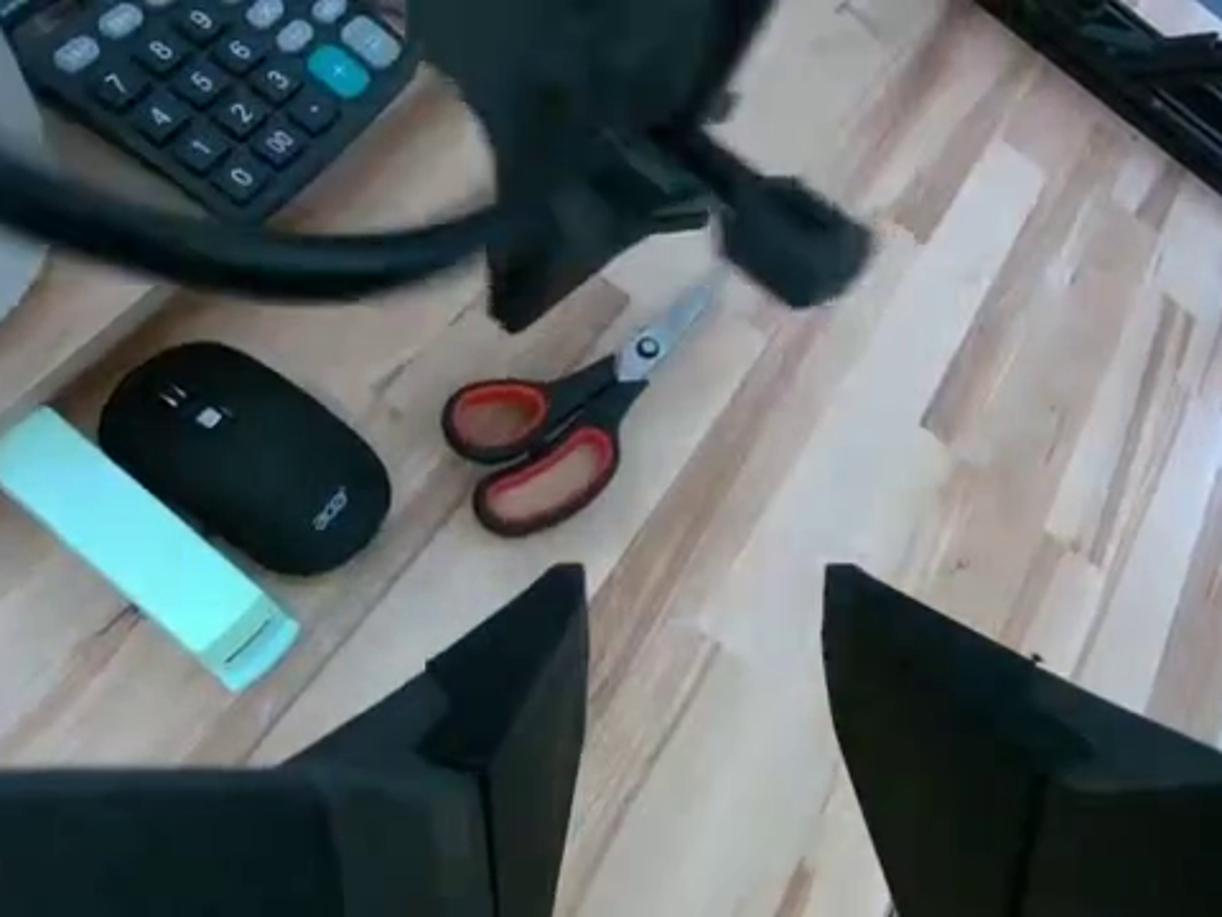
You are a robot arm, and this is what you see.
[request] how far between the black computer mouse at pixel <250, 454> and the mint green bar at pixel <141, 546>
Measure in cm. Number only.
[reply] 6
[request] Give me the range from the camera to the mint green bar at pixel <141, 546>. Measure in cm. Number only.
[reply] 29
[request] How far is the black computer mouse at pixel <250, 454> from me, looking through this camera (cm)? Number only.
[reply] 33
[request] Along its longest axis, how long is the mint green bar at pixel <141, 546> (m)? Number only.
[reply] 0.13
